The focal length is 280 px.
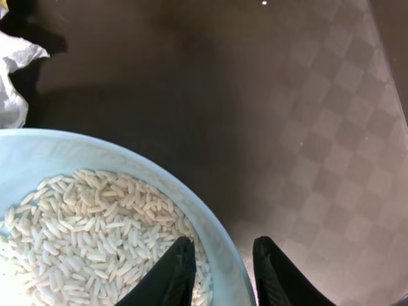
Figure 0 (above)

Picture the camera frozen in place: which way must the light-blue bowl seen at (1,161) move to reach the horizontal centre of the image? right
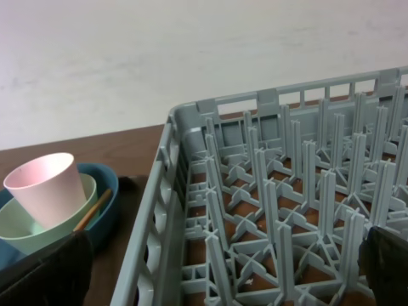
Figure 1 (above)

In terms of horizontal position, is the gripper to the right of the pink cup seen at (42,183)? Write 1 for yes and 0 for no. 1
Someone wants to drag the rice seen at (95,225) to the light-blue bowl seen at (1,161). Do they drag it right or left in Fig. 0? left
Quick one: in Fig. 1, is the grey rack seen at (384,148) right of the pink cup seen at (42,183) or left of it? right
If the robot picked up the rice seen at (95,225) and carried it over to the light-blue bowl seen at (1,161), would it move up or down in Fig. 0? up
